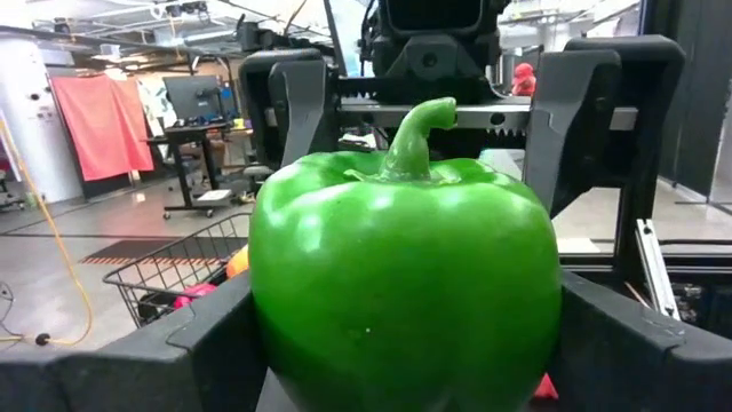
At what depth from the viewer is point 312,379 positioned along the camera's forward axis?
0.073 metres

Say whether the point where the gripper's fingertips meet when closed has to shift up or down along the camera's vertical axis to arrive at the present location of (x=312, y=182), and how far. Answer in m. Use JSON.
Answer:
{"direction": "up", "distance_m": 0.025}

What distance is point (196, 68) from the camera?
187.33 inches

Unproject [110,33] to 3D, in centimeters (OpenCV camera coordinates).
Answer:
(-336.0, -227.9, 475.0)

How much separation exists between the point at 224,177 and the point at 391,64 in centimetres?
484.0

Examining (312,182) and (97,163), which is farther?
(97,163)

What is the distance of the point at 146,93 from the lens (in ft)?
16.015

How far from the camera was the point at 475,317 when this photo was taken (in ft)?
0.224

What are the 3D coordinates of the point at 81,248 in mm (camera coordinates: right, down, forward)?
(-2627, 360, 3346)

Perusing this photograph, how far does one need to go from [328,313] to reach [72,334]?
2693 millimetres

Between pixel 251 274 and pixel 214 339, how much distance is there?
0.065 feet

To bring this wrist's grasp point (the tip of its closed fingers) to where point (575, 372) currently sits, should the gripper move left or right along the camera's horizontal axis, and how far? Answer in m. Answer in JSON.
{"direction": "right", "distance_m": 0.036}

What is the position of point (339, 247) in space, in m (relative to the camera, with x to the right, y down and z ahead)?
(-0.005, 0.007, 0.066)

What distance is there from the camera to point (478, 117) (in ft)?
0.534

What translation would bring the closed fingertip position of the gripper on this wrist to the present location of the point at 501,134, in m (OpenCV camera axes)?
(0.051, -0.054, 0.062)

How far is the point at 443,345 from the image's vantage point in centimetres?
6.8

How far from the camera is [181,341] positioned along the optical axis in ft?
0.197

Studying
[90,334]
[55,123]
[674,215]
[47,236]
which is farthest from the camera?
[55,123]

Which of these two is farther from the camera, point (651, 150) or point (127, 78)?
point (127, 78)

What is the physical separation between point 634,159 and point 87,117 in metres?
5.933

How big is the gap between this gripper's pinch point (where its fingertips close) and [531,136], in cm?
6.6

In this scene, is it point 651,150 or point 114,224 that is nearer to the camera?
point 651,150

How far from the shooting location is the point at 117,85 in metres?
4.781

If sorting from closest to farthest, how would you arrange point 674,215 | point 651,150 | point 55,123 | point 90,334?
point 651,150
point 90,334
point 674,215
point 55,123

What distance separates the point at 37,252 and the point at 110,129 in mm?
2106

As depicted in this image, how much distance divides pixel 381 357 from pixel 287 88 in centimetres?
13.1

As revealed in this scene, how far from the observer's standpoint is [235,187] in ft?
14.479
